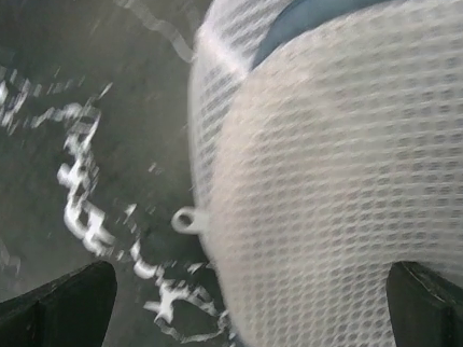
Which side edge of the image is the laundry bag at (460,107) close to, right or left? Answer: Right
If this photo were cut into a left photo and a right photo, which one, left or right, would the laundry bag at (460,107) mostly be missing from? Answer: Left
